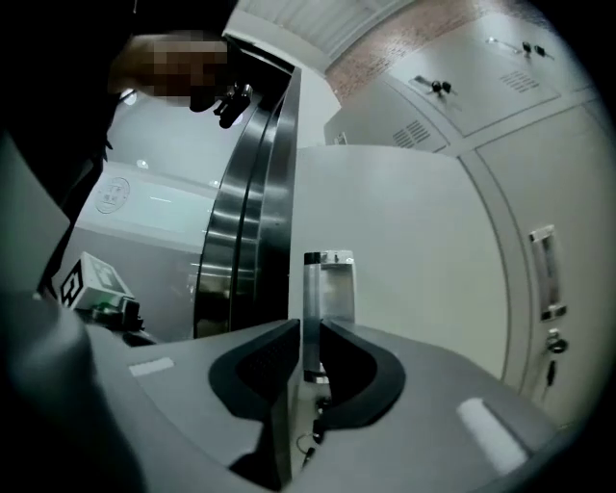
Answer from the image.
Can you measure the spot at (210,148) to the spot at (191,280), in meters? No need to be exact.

0.50 meters

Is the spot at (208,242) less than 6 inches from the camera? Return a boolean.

False

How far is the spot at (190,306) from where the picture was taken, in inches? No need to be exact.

12 inches

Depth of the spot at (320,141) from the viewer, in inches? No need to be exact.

21 inches

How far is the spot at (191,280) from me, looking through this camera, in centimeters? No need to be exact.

32 centimeters

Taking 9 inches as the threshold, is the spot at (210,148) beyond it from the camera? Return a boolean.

True

